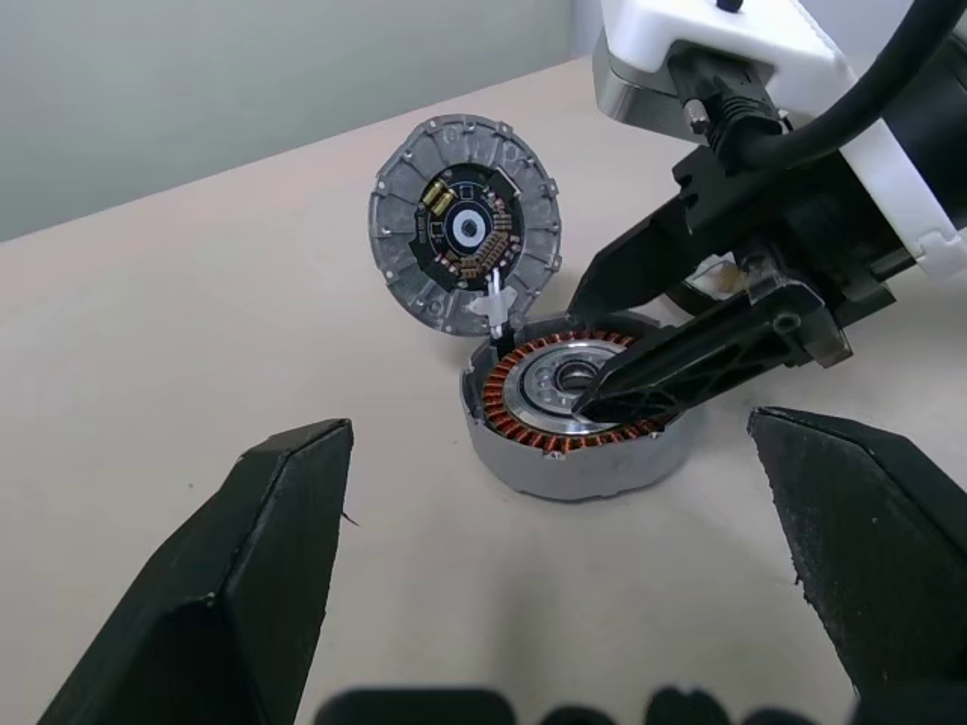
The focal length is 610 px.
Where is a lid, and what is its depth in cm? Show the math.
Pixel: (464, 218)
Edges: (464, 115), (464, 334)
Apparent span = 334 - 115 = 219 px
True span ≈ 7.9 cm
Distance = focal length · true span / apparent span = 610 · 7.9 / 219 = 22.0 cm
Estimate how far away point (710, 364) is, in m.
0.165
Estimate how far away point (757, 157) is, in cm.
12.2
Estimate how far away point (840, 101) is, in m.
0.105
